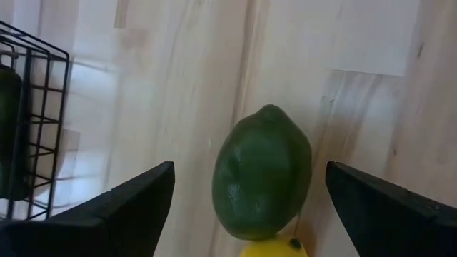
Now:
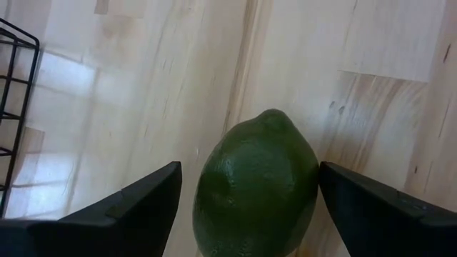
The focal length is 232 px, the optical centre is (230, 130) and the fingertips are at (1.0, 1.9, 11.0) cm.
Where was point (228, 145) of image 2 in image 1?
[235, 138]
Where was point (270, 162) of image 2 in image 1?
[268, 150]
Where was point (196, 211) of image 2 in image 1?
[214, 192]
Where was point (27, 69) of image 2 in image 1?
[60, 79]
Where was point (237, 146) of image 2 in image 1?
[242, 139]
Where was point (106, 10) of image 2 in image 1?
[123, 24]
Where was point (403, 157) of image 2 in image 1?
[385, 141]
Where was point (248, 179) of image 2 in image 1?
[254, 166]
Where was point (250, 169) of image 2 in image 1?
[255, 158]
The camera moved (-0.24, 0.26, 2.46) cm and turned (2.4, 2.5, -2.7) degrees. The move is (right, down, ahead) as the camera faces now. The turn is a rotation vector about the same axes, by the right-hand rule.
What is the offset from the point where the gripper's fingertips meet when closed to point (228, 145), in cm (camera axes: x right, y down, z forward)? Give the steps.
In image 1: (235, 138)
Lens distortion: small
Without the rotation = (235, 138) rotated by (-2.4, -2.5, 2.7) degrees = (224, 148)
Disparity in x = 224 - 228 = -4 px, too small to triangulate
Depth by eye ≈ 9.8 cm
Right of the camera = (x - centre x) * depth / focal length = (228 - 230) * 9.8 / 232 = -0.1 cm
Down from the camera = (y - centre y) * depth / focal length = (145 - 130) * 9.8 / 232 = 0.6 cm
From the fingertips = (right, down, depth) - fingertips = (-0.1, 0.6, 9.8) - (1.0, 1.9, 11.0) = (-1.1, -1.3, -1.2) cm
Between the fingers? maybe
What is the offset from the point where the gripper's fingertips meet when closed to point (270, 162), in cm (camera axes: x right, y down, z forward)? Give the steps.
In image 1: (268, 150)
Lens distortion: small
Without the rotation = (268, 150) rotated by (-2.4, -2.5, 2.7) degrees = (257, 161)
Disparity in x = 257 - 270 = -13 px
Pixels from centre = 257 - 230 = 27 px
Depth = (focal length * move right - pixels from centre * move ahead) / disparity = (232 * (-0.24) - 27 * 2.46) / (-13) = (-55.68 - 66.42) / (-13) = -122.1 / (-13) = 9.4 cm
Right of the camera = (x - centre x) * depth / focal length = (270 - 230) * 9.4 / 232 = 1.6 cm
Down from the camera = (y - centre y) * depth / focal length = (162 - 130) * 9.4 / 232 = 1.3 cm
From the fingertips = (right, down, depth) - fingertips = (1.6, 1.3, 9.4) - (1.0, 1.9, 11.0) = (0.6, -0.6, -1.6) cm
Between the fingers? maybe
